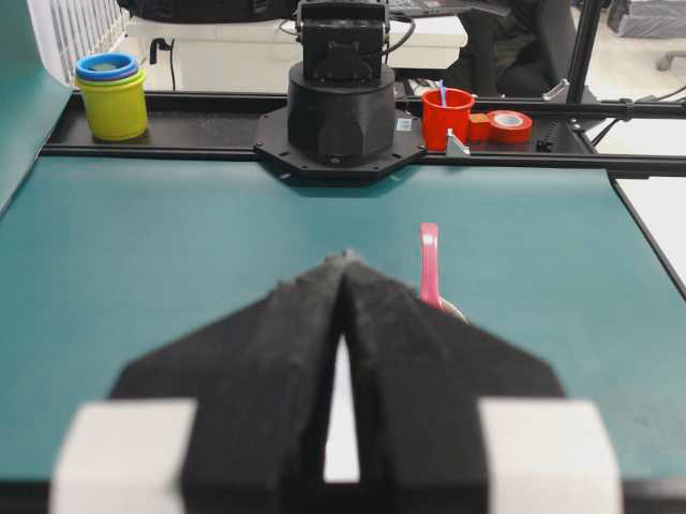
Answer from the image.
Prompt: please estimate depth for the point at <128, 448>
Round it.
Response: 6 centimeters.

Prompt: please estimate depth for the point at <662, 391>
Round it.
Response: 53 centimeters.

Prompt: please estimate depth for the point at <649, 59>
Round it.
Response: 397 centimeters.

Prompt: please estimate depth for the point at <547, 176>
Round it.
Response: 79 centimeters.

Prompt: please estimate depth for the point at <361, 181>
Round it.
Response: 76 centimeters.

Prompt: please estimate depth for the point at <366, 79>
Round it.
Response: 75 centimeters.

